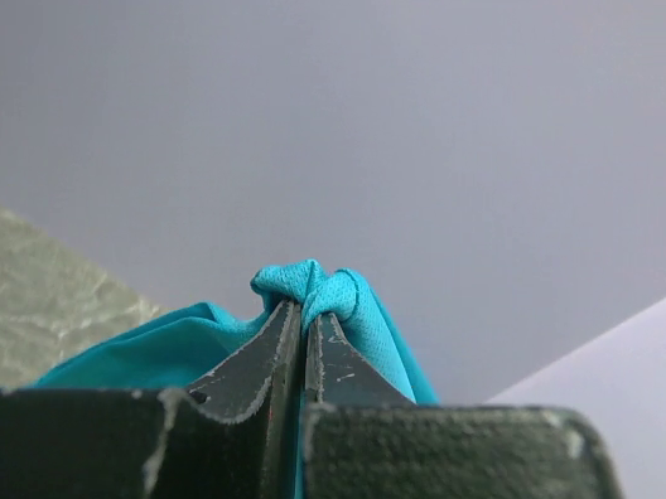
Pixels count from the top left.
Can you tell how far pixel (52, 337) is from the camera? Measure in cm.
65.0 cm

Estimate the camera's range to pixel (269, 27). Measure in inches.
24.4 in

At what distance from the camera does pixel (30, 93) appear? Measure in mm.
637 mm

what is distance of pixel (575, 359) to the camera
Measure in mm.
1014 mm

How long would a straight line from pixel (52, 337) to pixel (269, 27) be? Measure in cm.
49.6 cm

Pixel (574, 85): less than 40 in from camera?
yes

